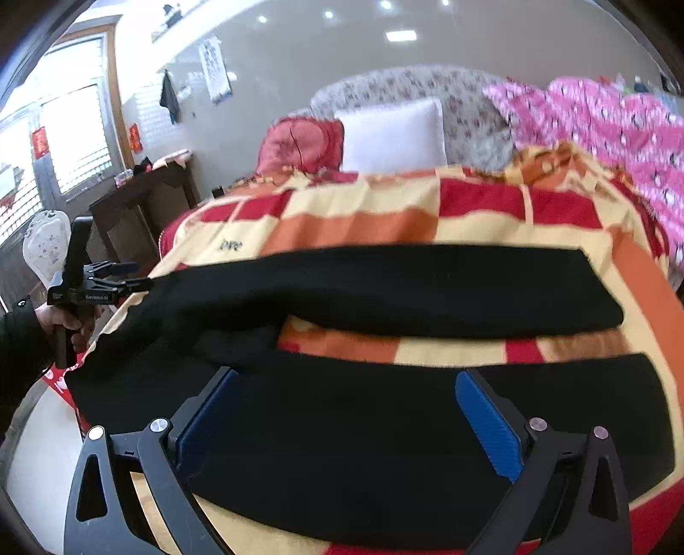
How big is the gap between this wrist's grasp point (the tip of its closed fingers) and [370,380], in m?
0.035

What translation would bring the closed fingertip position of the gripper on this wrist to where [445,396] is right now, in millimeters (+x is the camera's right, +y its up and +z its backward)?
(57, -25, -11)

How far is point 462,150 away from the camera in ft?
2.574

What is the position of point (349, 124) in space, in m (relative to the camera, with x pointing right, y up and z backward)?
(0.007, 0.611, -0.811)

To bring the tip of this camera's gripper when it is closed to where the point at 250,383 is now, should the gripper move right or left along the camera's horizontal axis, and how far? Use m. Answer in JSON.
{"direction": "left", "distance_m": 0.069}

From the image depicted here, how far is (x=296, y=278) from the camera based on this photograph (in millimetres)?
238

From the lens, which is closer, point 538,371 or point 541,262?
point 538,371

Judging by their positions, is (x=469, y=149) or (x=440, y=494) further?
(x=469, y=149)

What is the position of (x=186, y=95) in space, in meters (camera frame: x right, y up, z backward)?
(-1.158, 1.428, -1.218)

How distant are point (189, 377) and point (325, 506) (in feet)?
0.497

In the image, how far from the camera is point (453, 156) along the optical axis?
790mm

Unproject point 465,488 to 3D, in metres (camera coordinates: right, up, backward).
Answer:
(0.061, -0.100, -0.097)

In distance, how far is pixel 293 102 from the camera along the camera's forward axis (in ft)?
3.742

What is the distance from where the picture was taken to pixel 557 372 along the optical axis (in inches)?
5.00

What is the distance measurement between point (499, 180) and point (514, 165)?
11.9 cm

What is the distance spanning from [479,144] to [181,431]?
106.5 centimetres

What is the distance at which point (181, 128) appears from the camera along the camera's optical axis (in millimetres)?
1397

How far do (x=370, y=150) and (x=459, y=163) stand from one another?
32.0cm

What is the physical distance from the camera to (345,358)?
0.624 ft

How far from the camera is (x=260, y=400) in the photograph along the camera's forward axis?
0.158 metres

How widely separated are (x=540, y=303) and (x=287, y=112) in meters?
1.510

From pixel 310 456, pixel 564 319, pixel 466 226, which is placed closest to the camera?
pixel 310 456

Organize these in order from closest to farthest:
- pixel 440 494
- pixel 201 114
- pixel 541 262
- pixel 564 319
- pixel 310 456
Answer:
1. pixel 440 494
2. pixel 310 456
3. pixel 564 319
4. pixel 541 262
5. pixel 201 114

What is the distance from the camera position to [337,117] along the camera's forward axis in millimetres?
850

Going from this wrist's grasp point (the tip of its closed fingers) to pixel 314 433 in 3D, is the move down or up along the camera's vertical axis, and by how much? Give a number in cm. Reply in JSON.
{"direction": "down", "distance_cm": 4.5}

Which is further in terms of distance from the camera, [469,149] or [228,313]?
[469,149]

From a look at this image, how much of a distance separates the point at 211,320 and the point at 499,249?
0.947ft
